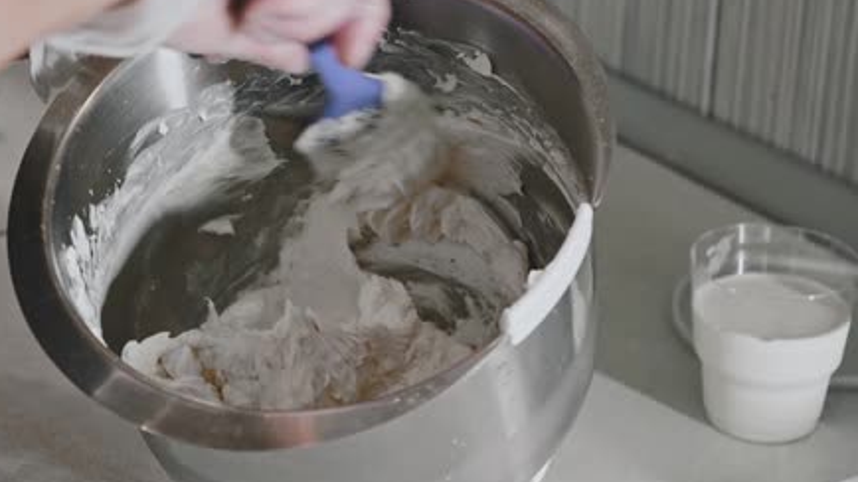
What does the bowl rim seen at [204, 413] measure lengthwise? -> Around 31 centimeters
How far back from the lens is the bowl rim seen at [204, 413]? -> Around 106 centimeters
